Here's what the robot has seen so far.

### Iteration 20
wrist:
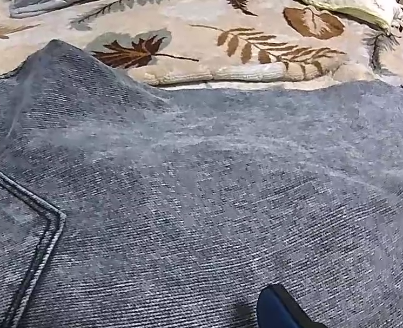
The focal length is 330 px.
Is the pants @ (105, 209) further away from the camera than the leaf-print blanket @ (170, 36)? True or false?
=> false
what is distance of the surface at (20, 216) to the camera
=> about 12.7 centimetres
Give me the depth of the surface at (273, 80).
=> about 28.6 centimetres

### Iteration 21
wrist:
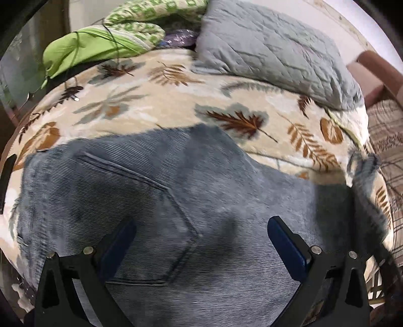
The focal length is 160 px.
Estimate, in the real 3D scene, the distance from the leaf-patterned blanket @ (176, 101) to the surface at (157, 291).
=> about 29.9 centimetres
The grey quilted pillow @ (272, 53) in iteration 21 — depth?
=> about 30.4 centimetres
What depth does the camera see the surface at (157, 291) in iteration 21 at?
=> about 10.6 centimetres
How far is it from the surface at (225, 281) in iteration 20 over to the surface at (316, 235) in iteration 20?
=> about 5.1 centimetres
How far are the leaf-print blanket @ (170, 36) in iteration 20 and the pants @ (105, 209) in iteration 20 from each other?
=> about 25.9 centimetres
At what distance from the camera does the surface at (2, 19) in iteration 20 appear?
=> about 39.0 centimetres
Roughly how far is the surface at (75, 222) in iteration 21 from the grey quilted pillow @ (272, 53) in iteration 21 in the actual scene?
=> about 53.6 centimetres
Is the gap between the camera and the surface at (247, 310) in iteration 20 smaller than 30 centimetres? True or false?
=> true
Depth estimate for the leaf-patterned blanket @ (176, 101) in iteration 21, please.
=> about 27.3 centimetres
